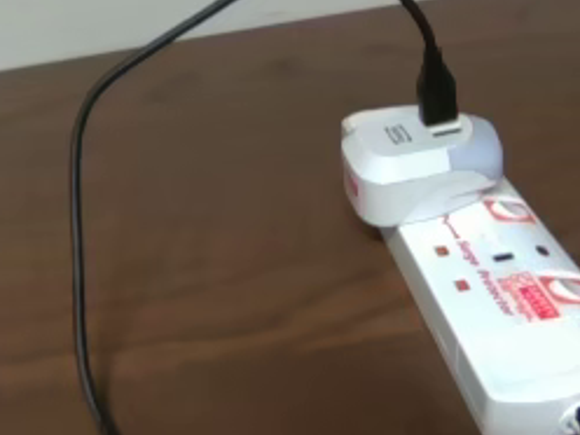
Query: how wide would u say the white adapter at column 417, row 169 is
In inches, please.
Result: ~1.9 in
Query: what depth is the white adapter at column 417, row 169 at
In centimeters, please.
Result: ~33.0 cm
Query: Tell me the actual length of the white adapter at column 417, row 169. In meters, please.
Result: ~0.069 m
